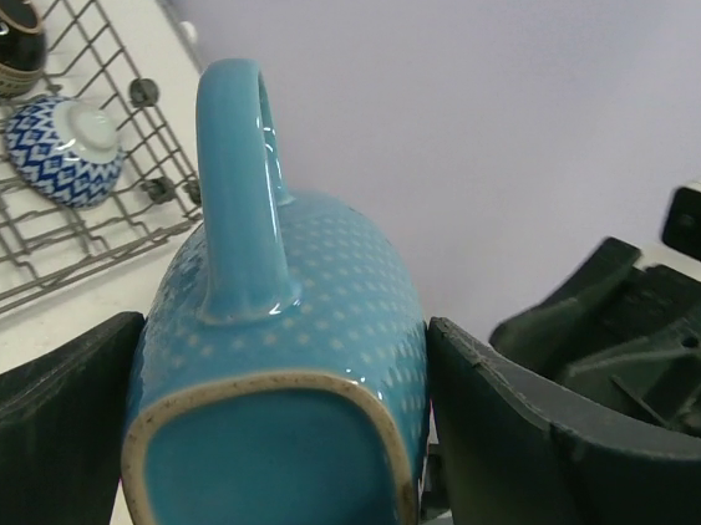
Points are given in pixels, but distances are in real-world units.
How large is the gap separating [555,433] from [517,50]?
0.716 m

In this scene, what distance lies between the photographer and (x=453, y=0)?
706 millimetres

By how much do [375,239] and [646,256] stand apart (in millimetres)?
269

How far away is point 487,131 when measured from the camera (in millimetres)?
744

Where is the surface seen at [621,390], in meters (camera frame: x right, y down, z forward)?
(0.129, 0.061, 0.268)

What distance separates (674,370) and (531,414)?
242 millimetres

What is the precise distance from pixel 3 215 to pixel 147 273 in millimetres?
151

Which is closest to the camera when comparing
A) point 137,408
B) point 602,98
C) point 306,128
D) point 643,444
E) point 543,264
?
point 643,444

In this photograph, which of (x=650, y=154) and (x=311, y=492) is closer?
(x=311, y=492)

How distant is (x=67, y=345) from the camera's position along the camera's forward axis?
109 mm

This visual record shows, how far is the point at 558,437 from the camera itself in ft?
0.236

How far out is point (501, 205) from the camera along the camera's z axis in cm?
77.1

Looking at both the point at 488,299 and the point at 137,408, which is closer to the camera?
the point at 137,408

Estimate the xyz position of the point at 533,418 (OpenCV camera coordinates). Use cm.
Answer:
(2.6, 2.3, 8.0)

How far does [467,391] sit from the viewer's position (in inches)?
4.28

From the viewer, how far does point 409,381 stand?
0.103 meters

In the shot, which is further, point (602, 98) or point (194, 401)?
point (602, 98)

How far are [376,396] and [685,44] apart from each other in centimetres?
72.4

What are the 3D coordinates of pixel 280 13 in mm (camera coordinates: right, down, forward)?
(-104, -368, 787)

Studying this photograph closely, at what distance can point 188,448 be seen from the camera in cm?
8.8

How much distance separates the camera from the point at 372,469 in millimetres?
94

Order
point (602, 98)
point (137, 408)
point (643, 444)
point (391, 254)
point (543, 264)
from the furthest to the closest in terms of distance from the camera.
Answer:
point (543, 264) > point (602, 98) > point (391, 254) > point (137, 408) > point (643, 444)

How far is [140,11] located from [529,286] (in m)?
0.674
